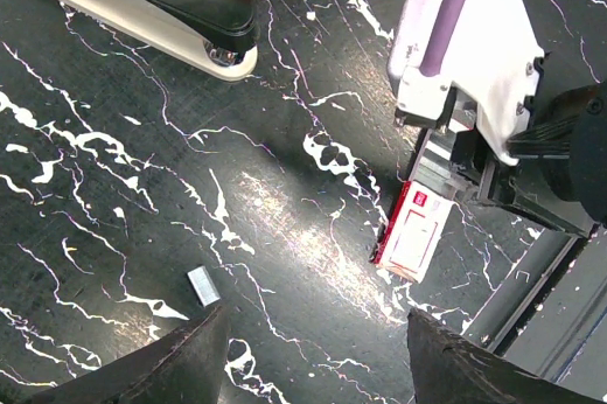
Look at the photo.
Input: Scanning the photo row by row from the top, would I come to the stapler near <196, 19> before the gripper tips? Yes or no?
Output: Yes.
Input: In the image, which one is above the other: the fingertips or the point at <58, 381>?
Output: The fingertips.
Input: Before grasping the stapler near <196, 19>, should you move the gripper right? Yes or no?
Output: No.
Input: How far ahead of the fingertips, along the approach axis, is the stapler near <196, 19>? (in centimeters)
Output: 17.4 centimetres.
